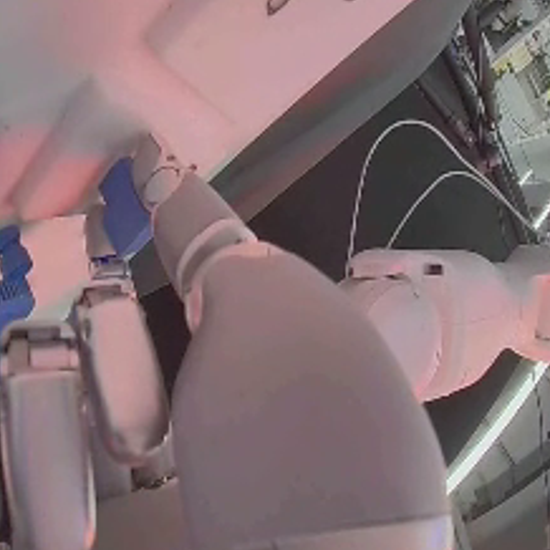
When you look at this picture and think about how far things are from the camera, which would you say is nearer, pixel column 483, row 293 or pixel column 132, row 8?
pixel column 132, row 8
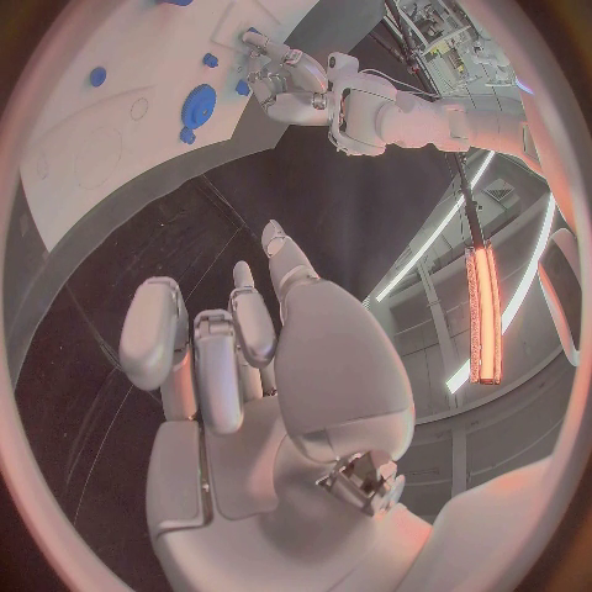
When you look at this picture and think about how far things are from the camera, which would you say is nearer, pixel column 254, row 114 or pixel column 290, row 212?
pixel column 254, row 114
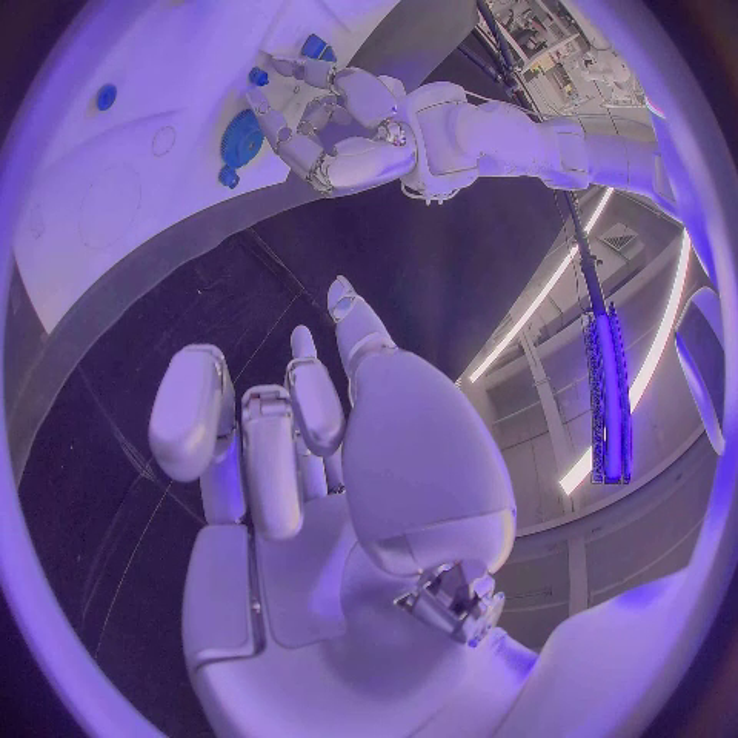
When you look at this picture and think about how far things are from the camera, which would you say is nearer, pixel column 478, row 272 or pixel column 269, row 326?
pixel column 269, row 326
